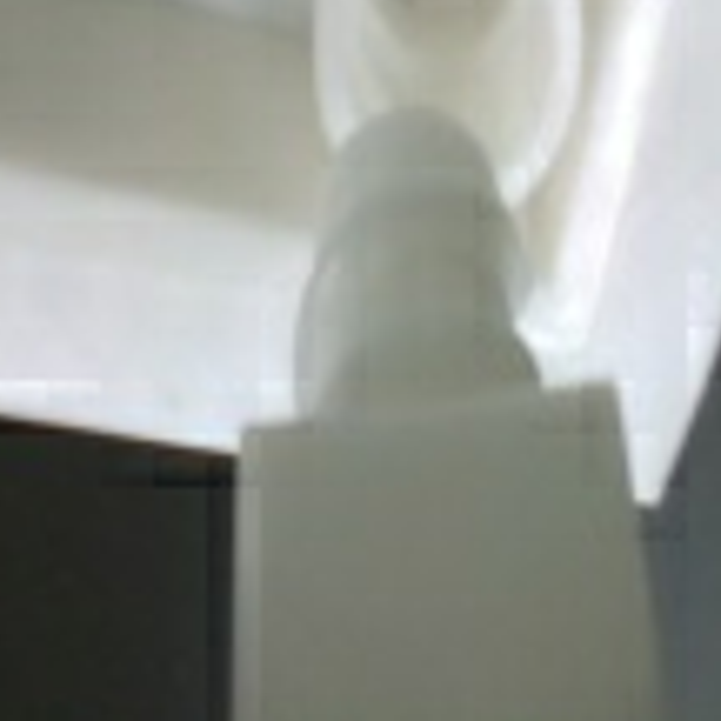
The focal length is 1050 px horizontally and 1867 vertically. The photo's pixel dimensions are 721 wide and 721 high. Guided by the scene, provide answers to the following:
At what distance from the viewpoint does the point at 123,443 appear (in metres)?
0.200

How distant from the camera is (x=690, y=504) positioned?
212 millimetres

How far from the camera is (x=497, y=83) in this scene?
0.142m

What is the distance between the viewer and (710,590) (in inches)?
8.79

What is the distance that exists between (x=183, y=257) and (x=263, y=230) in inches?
0.43

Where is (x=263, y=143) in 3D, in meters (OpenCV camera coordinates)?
(-0.014, -0.017, 0.148)

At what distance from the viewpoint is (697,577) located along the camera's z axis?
0.221 metres

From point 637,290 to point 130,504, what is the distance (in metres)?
0.105

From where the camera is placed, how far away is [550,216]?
144 millimetres

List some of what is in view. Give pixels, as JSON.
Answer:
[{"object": "leg", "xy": [450, 637]}]

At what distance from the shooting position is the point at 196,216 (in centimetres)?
14.1

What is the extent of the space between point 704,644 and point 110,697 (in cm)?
13.1

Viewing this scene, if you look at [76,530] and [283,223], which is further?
[76,530]

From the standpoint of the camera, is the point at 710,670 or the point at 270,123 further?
the point at 710,670

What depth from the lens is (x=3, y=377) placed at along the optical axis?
5.85 inches

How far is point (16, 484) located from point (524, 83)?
11.5 centimetres

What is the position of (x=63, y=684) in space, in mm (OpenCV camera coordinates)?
(-65, 40, 230)
